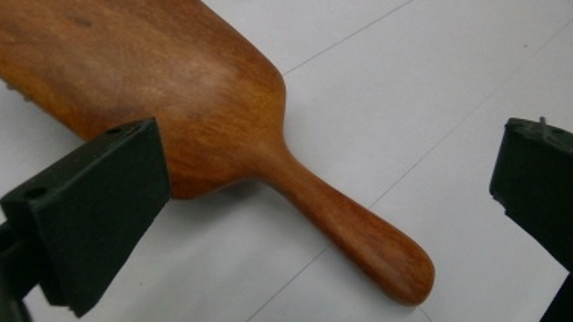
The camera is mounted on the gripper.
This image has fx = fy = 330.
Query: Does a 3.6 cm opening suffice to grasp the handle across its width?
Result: Yes.
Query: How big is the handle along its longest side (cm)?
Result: Probably 9.8 cm.
